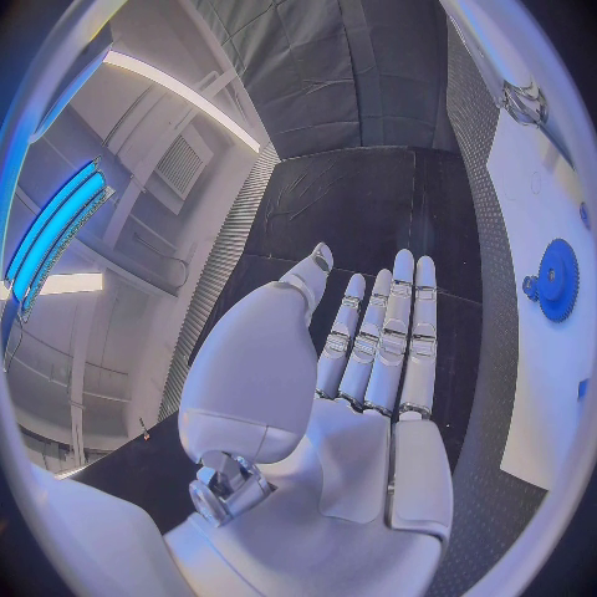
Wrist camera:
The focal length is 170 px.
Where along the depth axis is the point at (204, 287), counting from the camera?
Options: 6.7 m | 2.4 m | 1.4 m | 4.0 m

1.4 m

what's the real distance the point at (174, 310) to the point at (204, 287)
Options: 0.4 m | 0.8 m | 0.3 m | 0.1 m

0.4 m

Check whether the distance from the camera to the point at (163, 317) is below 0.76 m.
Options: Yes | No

No

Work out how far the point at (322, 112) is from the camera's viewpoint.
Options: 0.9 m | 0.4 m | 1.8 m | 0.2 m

0.9 m

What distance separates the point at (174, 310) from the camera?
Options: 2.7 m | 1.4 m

1.4 m

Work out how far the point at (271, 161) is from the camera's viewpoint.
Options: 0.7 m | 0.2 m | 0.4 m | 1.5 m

1.5 m

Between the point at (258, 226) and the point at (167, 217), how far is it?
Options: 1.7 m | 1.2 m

1.2 m

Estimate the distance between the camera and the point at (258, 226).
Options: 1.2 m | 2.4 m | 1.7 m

1.2 m

